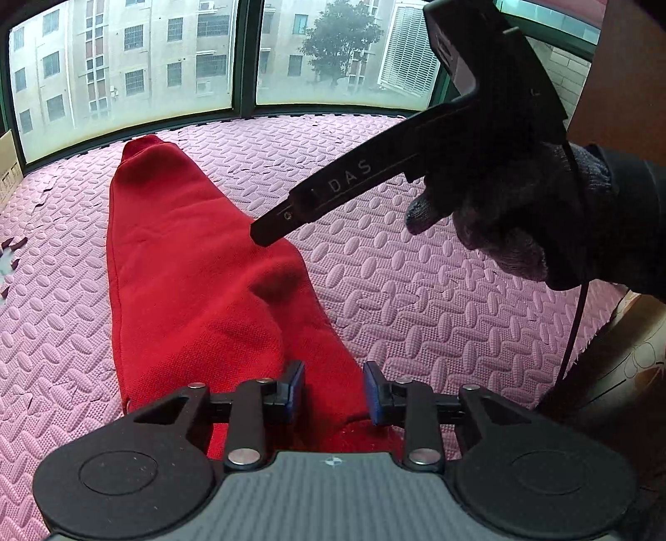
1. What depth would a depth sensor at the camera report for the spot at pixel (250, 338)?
The camera is 0.170 metres from the spot at pixel (250, 338).
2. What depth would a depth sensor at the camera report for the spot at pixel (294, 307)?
The camera is 0.214 metres from the spot at pixel (294, 307).
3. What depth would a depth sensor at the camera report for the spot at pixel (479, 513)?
The camera is 0.041 metres from the spot at pixel (479, 513).
